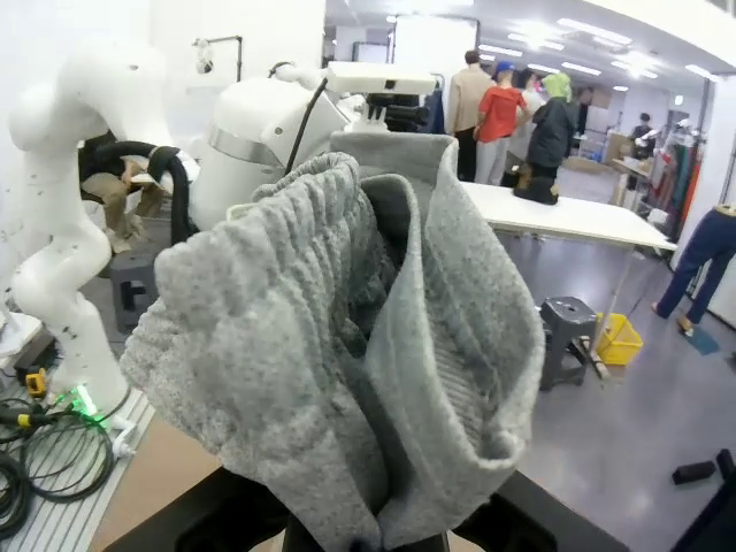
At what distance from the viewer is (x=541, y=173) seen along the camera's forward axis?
367.8 cm

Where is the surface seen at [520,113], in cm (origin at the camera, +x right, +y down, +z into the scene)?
(142.2, -163.7, 350.6)

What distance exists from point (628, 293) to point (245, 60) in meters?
3.35

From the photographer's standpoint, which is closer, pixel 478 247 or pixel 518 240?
pixel 478 247

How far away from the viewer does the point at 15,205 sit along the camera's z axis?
2180mm

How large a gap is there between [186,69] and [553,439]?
2949mm

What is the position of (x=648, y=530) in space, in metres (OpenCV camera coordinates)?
(1.141, 0.995, 1.214)

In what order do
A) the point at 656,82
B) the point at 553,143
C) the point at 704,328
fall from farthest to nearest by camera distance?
the point at 656,82
the point at 553,143
the point at 704,328

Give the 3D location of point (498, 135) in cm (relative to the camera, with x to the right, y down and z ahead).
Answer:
(118.2, -139.1, 350.8)

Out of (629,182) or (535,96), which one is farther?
(629,182)

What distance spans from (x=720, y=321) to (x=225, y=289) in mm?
4037

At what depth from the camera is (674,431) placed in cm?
168.7

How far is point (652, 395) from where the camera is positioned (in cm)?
195.1

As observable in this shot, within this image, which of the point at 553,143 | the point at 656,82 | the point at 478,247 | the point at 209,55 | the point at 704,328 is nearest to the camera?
the point at 478,247

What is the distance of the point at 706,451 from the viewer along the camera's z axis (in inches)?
60.44

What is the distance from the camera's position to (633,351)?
2133 millimetres

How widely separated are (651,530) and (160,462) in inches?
70.08

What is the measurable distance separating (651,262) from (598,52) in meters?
3.23

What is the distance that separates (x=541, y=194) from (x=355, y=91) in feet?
6.31

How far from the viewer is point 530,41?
4905 millimetres

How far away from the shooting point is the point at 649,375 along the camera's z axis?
209.8cm

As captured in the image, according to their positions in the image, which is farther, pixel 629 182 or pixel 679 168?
pixel 629 182

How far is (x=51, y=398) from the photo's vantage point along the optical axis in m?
0.72
